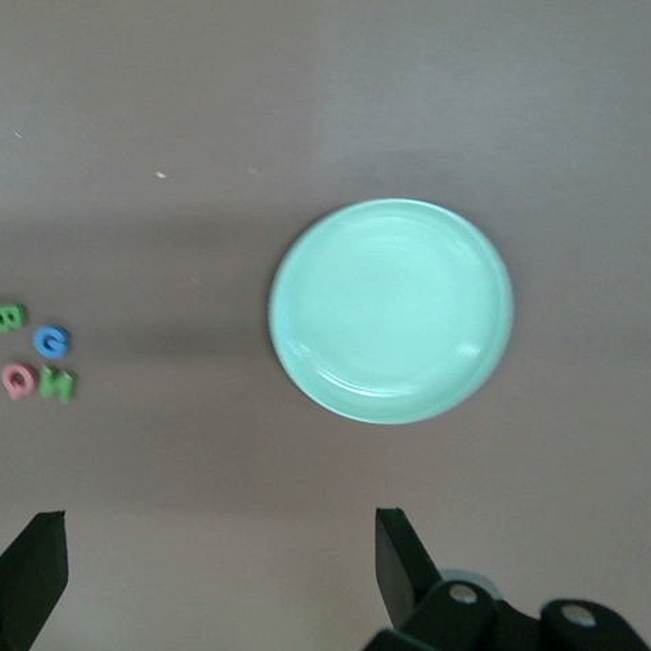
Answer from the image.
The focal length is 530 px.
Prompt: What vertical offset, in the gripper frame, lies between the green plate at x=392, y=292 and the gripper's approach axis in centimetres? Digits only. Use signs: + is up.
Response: +5.6

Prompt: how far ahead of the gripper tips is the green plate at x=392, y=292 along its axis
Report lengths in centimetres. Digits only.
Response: 30.3

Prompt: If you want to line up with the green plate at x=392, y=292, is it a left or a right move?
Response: right

